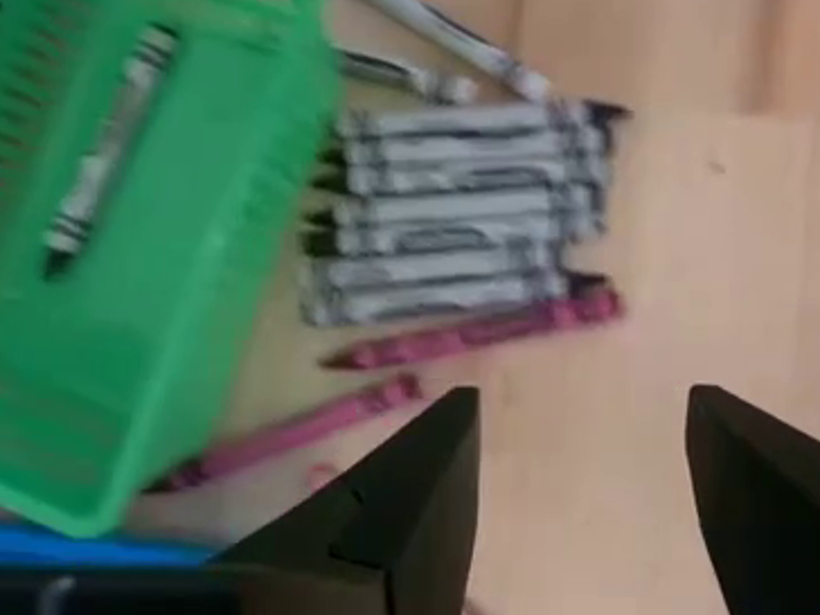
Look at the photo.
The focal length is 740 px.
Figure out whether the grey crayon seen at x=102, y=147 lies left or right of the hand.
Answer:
Left.
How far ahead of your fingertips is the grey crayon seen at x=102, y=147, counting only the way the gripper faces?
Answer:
13.8cm.
